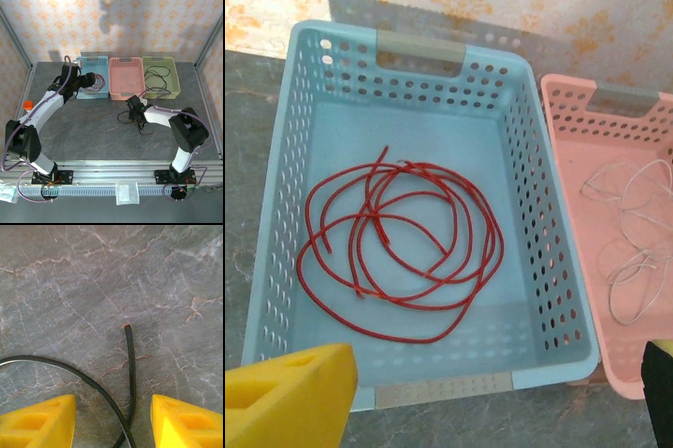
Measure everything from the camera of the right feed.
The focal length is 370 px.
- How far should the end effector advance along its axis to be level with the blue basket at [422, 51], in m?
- About 0.297 metres
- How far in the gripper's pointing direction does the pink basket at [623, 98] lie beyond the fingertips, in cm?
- About 34.5 centimetres
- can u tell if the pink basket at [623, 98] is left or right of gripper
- Right
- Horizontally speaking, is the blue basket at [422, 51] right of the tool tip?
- No
